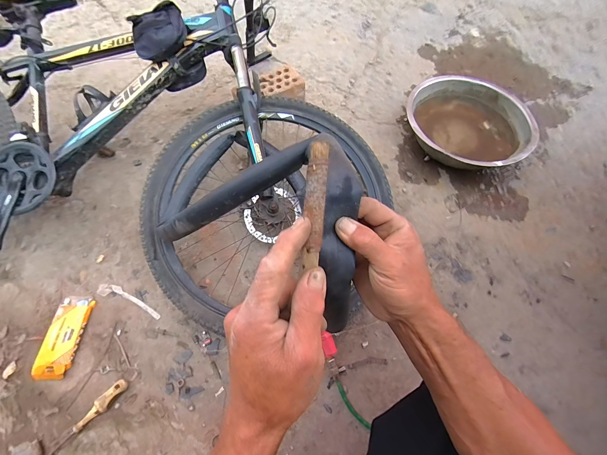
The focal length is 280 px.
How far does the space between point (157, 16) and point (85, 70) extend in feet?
2.09

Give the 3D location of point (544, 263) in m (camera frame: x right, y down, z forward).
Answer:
(0.672, 0.100, 0.769)

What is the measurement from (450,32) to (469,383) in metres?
1.45

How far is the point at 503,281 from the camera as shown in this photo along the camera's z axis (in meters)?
0.74

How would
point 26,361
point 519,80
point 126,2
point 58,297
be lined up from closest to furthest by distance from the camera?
point 26,361, point 58,297, point 519,80, point 126,2

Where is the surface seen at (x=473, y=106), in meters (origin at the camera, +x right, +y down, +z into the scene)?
(0.585, -0.418, 0.949)

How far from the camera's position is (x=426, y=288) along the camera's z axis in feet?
0.81

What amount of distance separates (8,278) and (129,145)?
509mm

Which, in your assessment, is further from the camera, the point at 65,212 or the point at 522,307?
the point at 65,212

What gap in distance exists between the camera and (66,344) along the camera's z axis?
65.8cm

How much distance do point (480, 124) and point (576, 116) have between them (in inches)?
14.69

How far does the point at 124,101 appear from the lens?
747 mm

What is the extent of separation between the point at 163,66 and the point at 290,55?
1.913 feet

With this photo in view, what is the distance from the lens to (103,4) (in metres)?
1.38

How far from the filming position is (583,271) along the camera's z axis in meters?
0.77

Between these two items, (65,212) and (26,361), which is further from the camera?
(65,212)

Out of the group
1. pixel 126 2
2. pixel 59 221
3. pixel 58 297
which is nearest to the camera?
pixel 58 297

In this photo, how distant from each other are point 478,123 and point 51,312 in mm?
1381

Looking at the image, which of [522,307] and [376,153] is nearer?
[522,307]

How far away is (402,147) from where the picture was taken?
930 millimetres

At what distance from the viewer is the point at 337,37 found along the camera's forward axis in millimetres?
1200

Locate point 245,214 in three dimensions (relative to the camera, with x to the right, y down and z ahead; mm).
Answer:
(-158, -36, 753)

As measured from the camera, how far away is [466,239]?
794 mm
